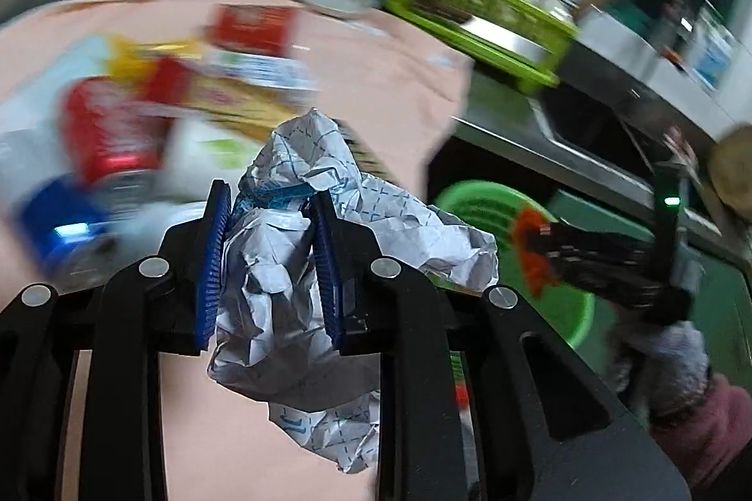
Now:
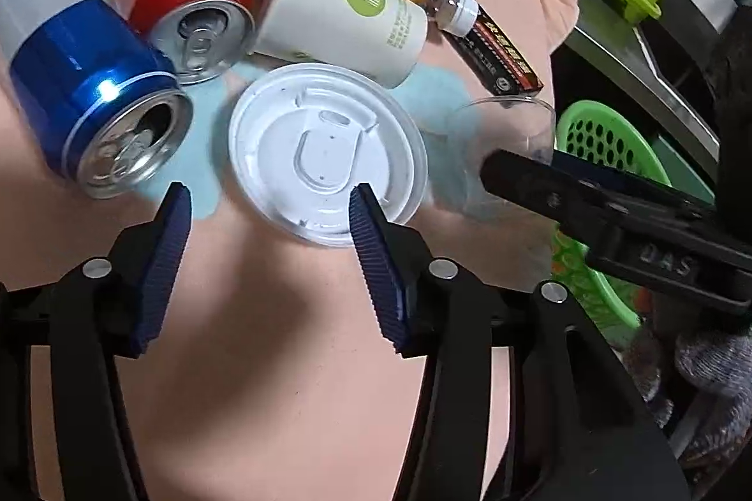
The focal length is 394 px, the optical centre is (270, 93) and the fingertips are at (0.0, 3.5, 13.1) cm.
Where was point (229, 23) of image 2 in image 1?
[141, 182]
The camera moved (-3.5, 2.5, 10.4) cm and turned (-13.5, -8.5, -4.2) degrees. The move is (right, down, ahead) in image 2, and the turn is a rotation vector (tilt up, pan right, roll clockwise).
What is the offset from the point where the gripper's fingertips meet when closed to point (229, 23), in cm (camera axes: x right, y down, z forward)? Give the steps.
Match in image 1: (141, 182)
Lens distortion: too large to triangulate
Estimated depth ~ 18.1 cm
Right of the camera = (x - centre x) * depth / focal length = (229 - 270) * 18.1 / 394 = -1.9 cm
Down from the camera = (y - centre y) * depth / focal length = (23 - 93) * 18.1 / 394 = -3.2 cm
Offset = (right, down, depth) - fingertips = (-1.9, -3.2, 18.1) - (0.0, 3.5, 13.1) = (-1.9, -6.7, 5.0) cm
Between the fingers? no
